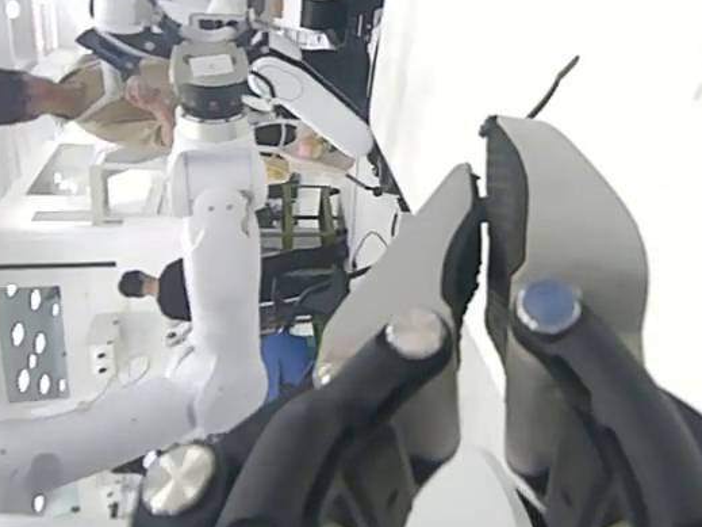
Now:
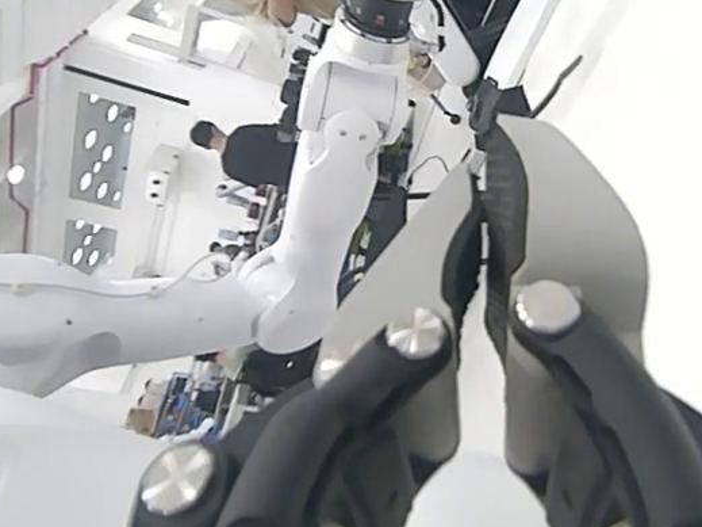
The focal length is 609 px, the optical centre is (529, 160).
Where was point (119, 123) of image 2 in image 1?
[46, 308]
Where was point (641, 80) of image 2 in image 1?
[442, 90]
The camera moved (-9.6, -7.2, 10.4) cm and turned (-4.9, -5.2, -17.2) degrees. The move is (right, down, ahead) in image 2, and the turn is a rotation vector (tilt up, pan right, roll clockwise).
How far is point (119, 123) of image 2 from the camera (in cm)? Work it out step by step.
Same point in image 1: (46, 308)
Lens distortion: small
Corrected for the turn = (46, 308) rotated by (4.9, 5.2, 17.2) degrees = (120, 117)
Disparity in y = 117 - 123 = -6 px, too small to triangulate
Depth by eye ≈ 489.8 cm
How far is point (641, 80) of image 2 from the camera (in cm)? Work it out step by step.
Same point in image 1: (442, 90)
Lens distortion: small
Corrected for the turn = (442, 90) rotated by (4.9, 5.2, 17.2) degrees = (529, 23)
Disparity in x = 529 - 641 = -112 px
Pixels from centre = 529 - 529 = 0 px
Depth = (focal length × move right - pixels from centre × move ahead) / disparity = (609 × (-9.6) - 0 × 10.4) / (-112) = (-5846.4 - 0) / (-112) = -5846.4 / (-112) = 52.2 cm
